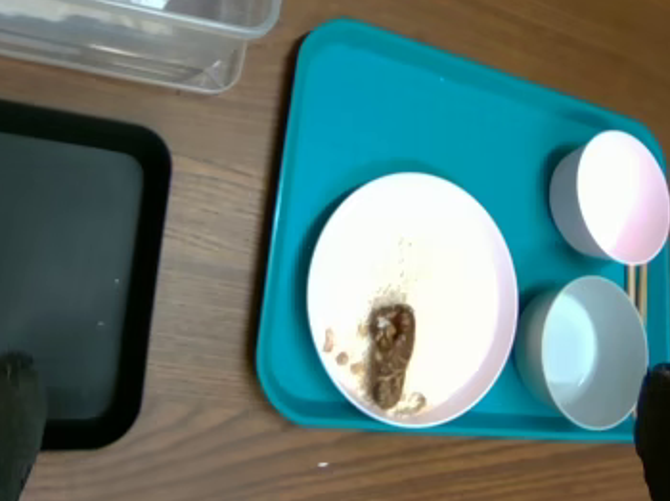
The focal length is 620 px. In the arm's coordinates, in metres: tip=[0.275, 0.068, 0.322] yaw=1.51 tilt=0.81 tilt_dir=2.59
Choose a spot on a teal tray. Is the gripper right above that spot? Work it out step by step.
Teal tray: at (402, 108)
Spot straight below the gripper: (99, 329)
Error right in the image ≈ 0.220 m
Error up in the image ≈ 0.180 m
Image right, in the arm's axes = (cos(yaw), sin(yaw)) = (cos(1.51), sin(1.51)) = (0.061, 0.998)
Image up, in the arm's axes = (-sin(yaw), cos(yaw)) = (-0.998, 0.061)
Move = error right · image right + error up · image up = 0.220 · (0.061, 0.998) + 0.180 · (-0.998, 0.061) = (-0.166, 0.231) m
Goal = tip + move = (0.275, 0.068) + (-0.166, 0.231) = (0.109, 0.299) m
Length of the move = √((-0.166)² + 0.231²) = 0.284 m
Lined up (within 0.02 m)? 0.284 ≥ 0.02, so no
